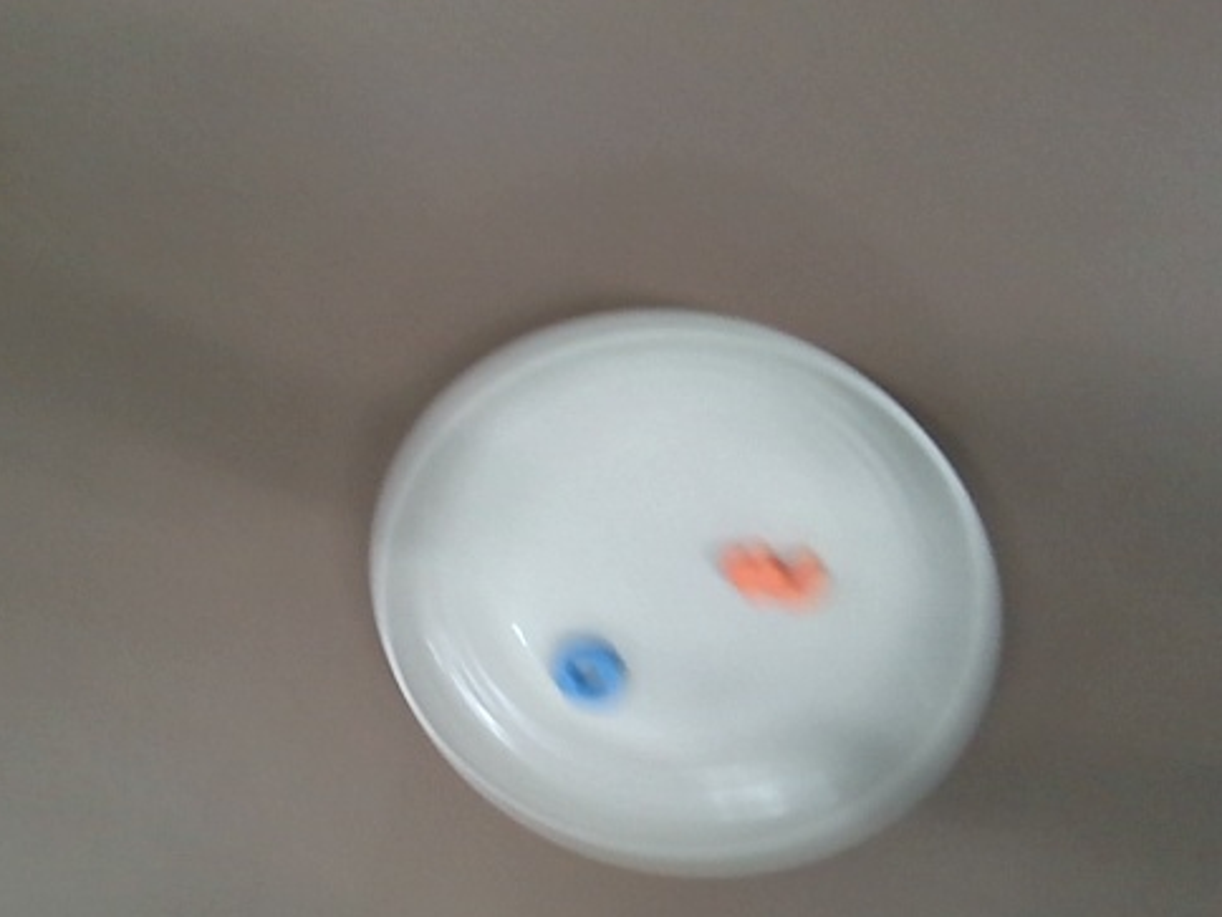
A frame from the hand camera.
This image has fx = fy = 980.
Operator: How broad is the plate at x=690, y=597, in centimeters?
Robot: 19.9 cm
